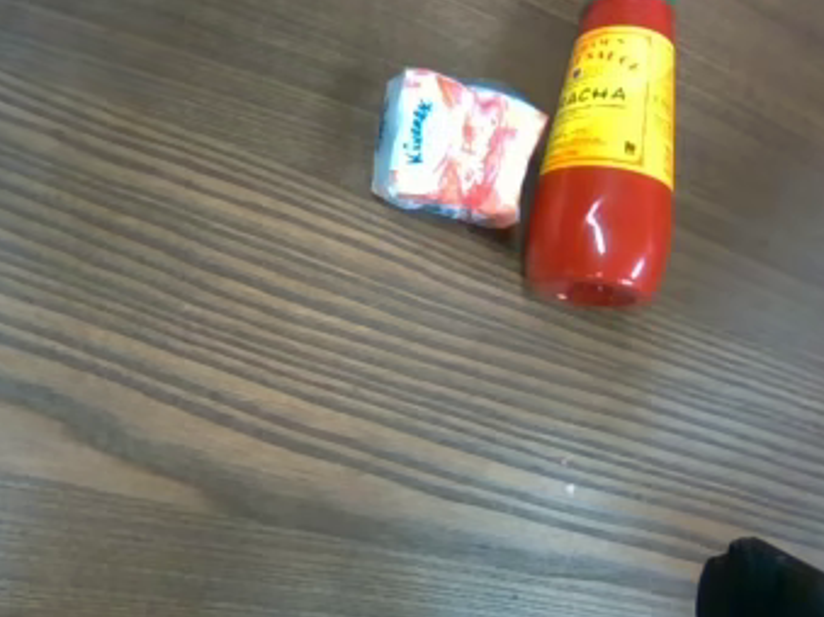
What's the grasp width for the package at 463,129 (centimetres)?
My estimate is 6.6 cm.
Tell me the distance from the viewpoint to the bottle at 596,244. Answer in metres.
Depth: 0.335 m.
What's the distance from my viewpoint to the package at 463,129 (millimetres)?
It's about 335 mm away.
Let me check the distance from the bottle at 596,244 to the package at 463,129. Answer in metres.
Just about 0.075 m.
